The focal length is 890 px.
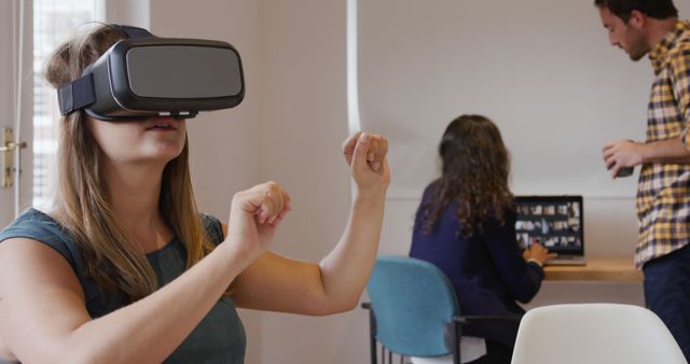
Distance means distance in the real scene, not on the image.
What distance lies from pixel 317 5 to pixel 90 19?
1.39 metres

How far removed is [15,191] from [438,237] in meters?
1.22

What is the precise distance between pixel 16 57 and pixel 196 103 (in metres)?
1.27

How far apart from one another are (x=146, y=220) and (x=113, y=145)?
18 centimetres

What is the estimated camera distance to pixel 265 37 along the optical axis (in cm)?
375

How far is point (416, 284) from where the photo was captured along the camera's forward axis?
252 cm

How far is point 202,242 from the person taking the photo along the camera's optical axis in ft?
4.32

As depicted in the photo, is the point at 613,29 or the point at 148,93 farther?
the point at 613,29

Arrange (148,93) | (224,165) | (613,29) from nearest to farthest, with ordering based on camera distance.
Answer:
(148,93) < (613,29) < (224,165)

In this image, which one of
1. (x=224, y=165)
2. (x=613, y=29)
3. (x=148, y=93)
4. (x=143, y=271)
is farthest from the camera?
(x=224, y=165)

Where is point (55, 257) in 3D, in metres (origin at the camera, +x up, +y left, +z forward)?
(-0.09, 0.34, 1.06)

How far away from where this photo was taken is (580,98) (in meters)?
3.47

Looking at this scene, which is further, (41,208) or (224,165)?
(224,165)

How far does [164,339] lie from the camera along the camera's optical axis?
3.01 feet

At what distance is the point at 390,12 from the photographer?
359 cm

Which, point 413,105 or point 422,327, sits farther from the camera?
point 413,105

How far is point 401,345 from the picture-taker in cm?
262

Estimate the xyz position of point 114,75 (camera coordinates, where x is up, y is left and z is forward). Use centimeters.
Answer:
(12, 25, 99)

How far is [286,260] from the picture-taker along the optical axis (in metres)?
1.37

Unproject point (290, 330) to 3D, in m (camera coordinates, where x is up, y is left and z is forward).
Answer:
(-0.63, 0.23, 3.80)

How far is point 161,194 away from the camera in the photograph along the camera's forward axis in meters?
1.30

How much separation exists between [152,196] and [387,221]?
2.46 metres

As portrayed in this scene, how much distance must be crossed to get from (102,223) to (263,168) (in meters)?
2.63
